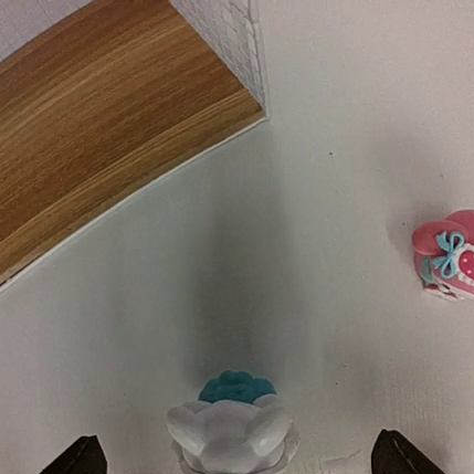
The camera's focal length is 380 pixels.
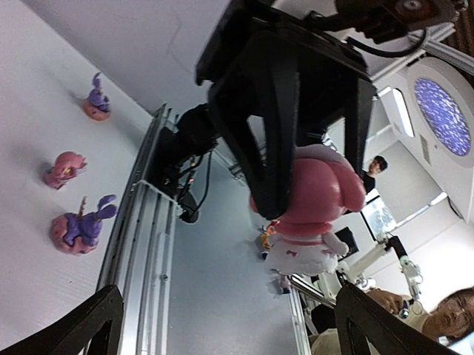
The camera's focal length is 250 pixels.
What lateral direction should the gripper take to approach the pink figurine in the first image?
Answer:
Right.
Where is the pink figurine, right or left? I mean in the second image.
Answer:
Right.
